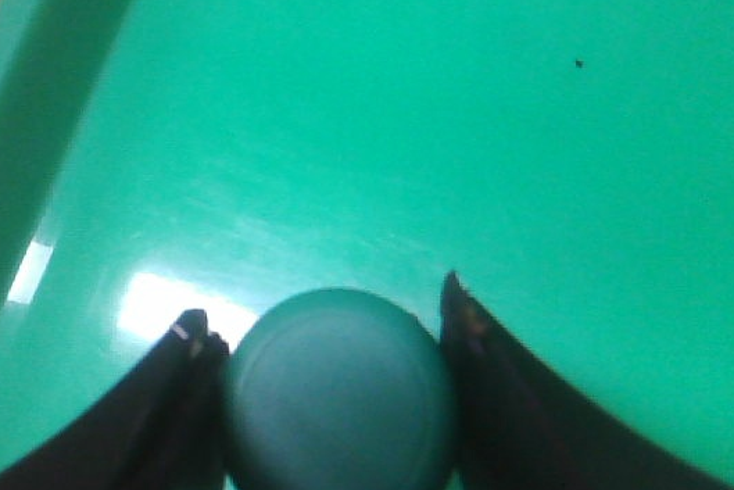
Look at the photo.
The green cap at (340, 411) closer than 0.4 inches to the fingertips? no
